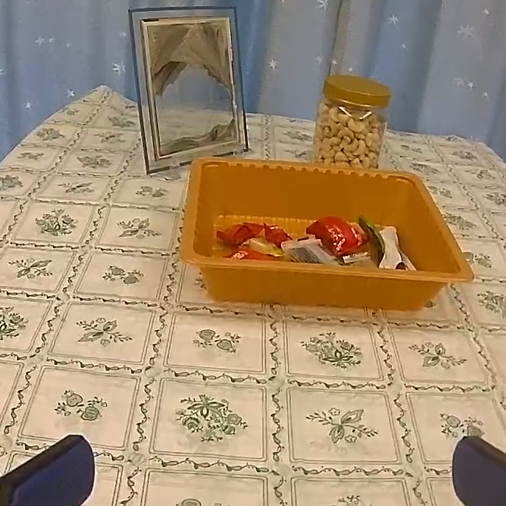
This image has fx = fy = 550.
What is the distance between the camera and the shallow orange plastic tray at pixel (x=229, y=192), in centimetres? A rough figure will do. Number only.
63
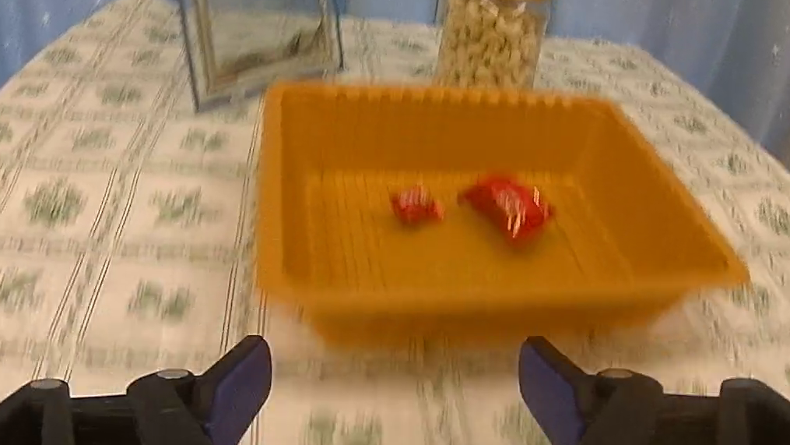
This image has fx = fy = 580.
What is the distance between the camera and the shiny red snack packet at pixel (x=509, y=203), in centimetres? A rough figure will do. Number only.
38
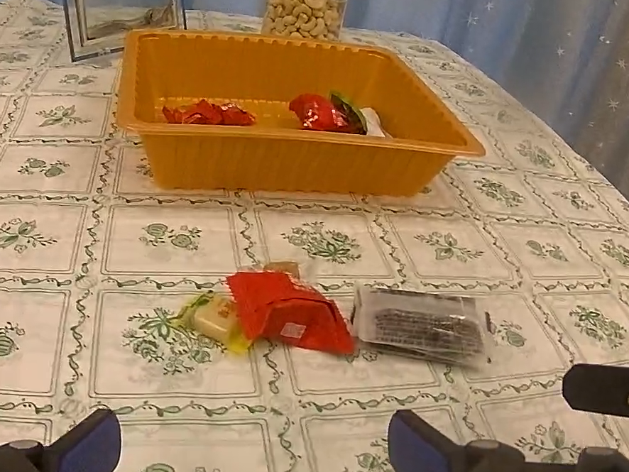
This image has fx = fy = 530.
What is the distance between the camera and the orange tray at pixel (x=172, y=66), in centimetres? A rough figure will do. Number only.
48
